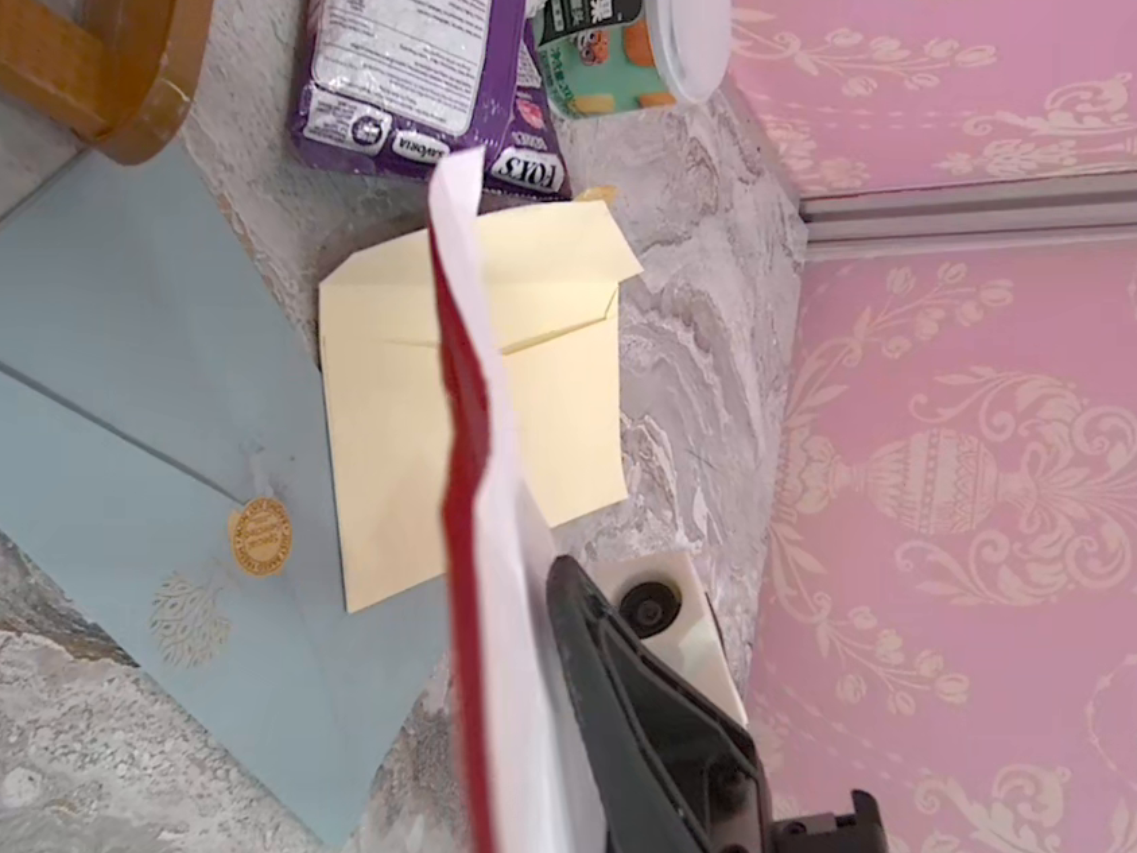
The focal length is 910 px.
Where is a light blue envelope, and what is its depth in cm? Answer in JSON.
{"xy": [99, 373], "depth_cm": 25.0}
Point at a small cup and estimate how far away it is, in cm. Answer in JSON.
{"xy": [637, 8], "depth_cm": 36.7}
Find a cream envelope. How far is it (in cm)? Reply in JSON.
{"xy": [557, 262], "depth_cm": 40.9}
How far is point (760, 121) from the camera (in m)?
0.68
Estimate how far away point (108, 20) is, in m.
0.23
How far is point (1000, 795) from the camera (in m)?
0.68
